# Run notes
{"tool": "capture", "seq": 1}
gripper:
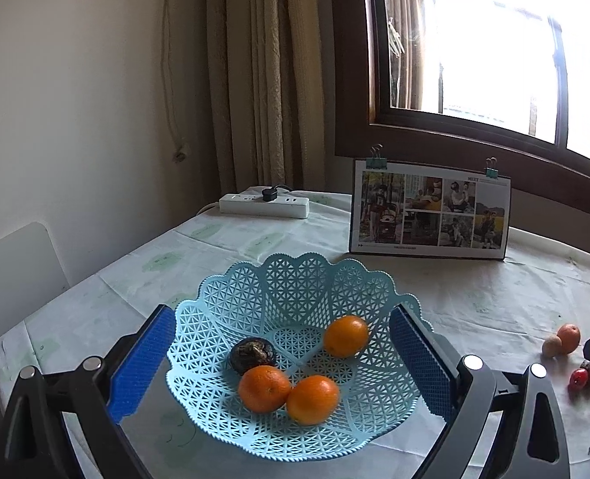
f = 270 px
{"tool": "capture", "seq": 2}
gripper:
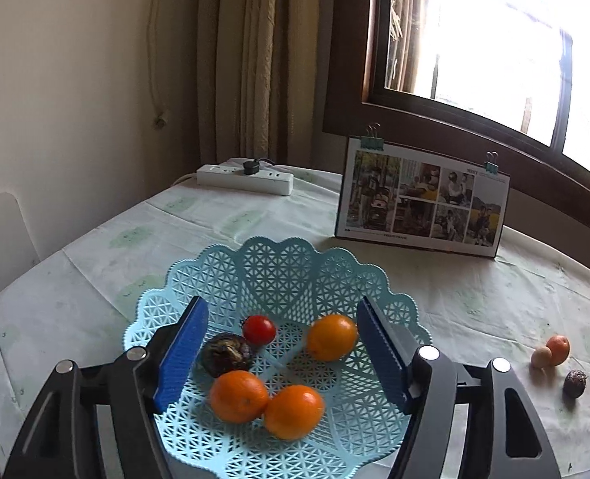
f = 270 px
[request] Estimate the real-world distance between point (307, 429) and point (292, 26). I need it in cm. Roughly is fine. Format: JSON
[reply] {"result_cm": 81}
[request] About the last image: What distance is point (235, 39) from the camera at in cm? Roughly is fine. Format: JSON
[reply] {"result_cm": 59}
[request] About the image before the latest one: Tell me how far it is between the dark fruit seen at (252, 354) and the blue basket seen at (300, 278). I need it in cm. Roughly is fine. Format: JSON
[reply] {"result_cm": 11}
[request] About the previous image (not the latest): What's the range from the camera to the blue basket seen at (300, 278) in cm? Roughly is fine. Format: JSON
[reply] {"result_cm": 29}
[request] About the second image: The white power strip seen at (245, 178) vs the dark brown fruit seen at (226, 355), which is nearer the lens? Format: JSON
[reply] {"result": "dark brown fruit"}
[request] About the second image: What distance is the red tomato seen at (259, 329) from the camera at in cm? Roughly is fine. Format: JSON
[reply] {"result_cm": 20}
